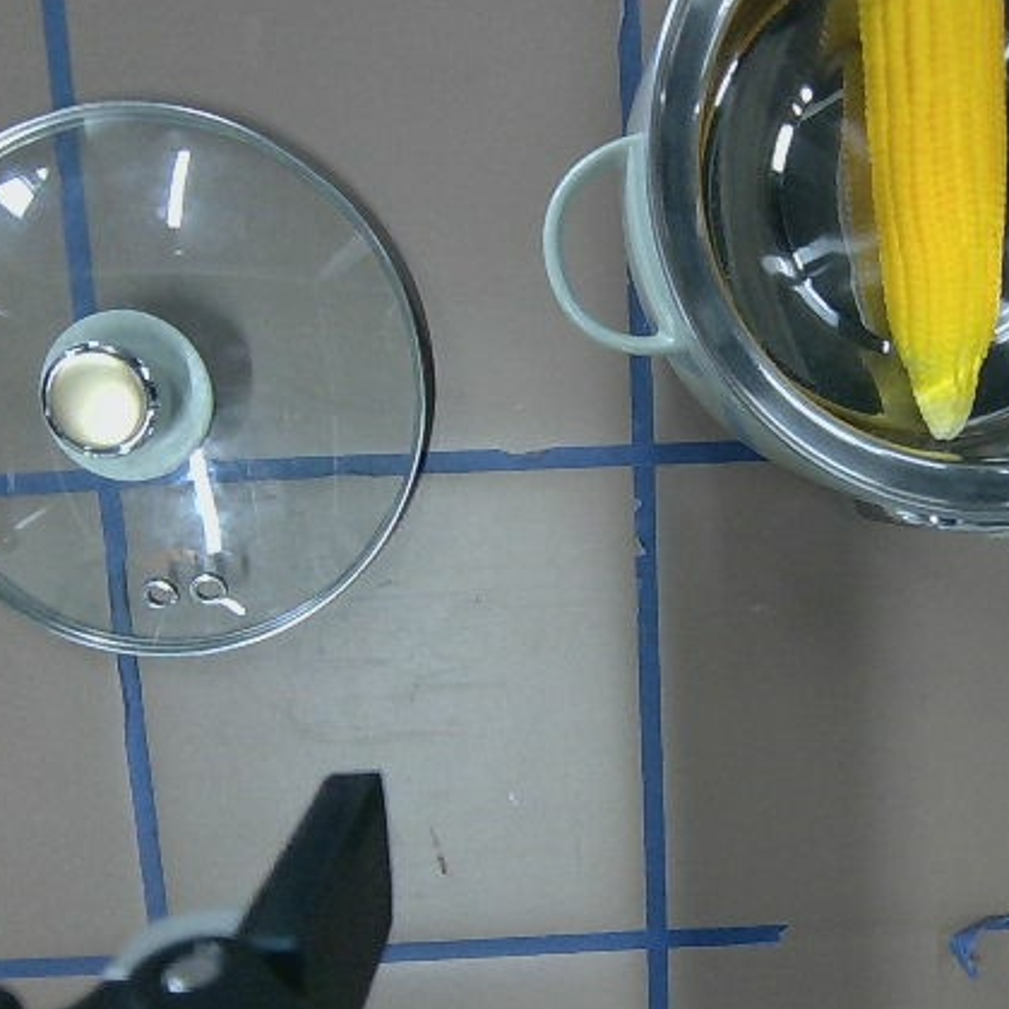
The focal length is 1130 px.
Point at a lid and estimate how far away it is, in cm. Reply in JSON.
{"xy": [150, 351], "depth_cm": 44.8}
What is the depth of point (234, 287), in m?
0.49
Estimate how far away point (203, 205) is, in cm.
48.1
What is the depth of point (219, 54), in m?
0.47
